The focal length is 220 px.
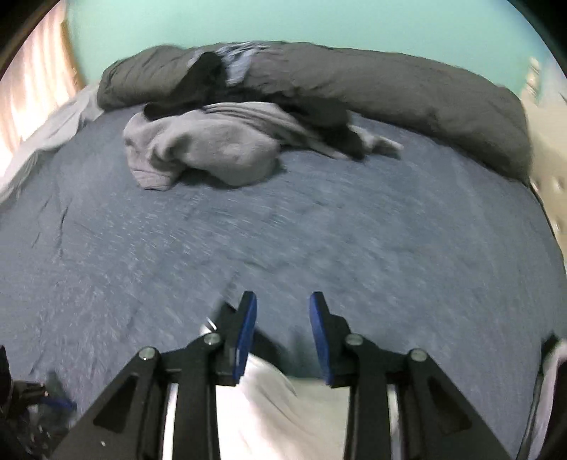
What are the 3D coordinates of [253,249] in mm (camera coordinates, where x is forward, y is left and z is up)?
(287, 38, -11)

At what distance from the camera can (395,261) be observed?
27.3 cm

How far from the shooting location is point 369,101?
49.5 centimetres

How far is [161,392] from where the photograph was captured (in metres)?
0.061

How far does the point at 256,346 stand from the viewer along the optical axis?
0.716 ft

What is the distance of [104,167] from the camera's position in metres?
0.411

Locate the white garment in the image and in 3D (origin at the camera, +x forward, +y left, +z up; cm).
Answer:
[276,406], at (17.5, 0.6, -16.9)

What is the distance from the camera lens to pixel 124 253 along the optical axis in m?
0.273

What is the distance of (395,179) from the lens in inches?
14.67

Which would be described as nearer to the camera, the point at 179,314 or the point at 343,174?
the point at 179,314

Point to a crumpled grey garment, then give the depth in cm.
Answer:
(201, 149), 28.2 cm

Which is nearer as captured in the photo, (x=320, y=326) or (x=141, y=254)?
(x=320, y=326)

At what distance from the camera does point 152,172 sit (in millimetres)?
333

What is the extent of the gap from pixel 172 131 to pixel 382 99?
55.0 centimetres

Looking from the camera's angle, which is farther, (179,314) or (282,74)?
(282,74)

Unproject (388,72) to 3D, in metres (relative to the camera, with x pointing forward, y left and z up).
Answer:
(0.434, -0.308, 0.492)

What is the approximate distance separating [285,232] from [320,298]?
18.4cm

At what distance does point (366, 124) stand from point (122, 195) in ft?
2.019

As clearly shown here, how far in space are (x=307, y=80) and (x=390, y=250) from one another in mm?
527

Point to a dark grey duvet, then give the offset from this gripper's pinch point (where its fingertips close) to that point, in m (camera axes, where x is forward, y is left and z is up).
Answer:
(389, 92), offset (0.326, -0.302, 0.456)
